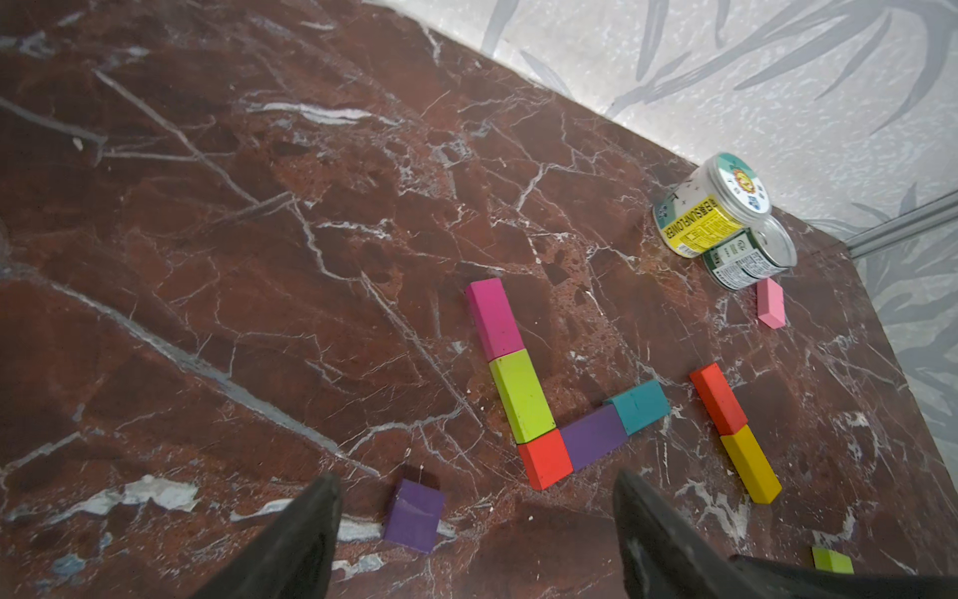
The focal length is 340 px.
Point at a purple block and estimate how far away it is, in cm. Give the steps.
Pixel: (417, 504)
Edge pixels: (391, 508), (438, 523)
Size in the image = √((438 − 391)² + (523 − 508)²) = 49 px
Actual size ≈ 2.9 cm
Depth = focal length × actual size ÷ size in the image = 340 × 2.9 ÷ 49 = 20.1 cm
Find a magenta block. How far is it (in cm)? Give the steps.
Pixel: (490, 308)
Edge pixels: (480, 281), (505, 354)
Size in the image = √((505 − 480)² + (354 − 281)²) = 77 px
Actual size ≈ 5.9 cm
Depth = focal length × actual size ÷ size in the image = 340 × 5.9 ÷ 77 = 26.1 cm
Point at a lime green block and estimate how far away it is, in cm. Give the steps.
Pixel: (514, 373)
Edge pixels: (503, 403), (541, 389)
Size in the image = √((541 − 503)² + (403 − 389)²) = 40 px
Actual size ≈ 3.2 cm
Depth = focal length × actual size ÷ size in the image = 340 × 3.2 ÷ 40 = 27.2 cm
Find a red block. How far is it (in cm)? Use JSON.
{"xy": [710, 381], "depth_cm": 33.5}
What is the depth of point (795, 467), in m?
0.36
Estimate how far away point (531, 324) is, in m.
0.30
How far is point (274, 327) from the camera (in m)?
0.22
